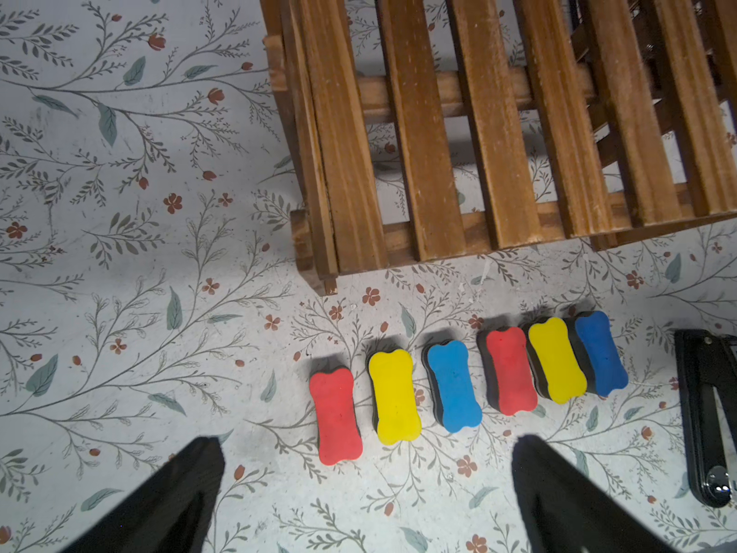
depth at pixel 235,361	26.7 cm
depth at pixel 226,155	28.8 cm
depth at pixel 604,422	30.3 cm
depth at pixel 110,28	28.7 cm
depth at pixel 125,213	27.0 cm
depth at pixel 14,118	26.7 cm
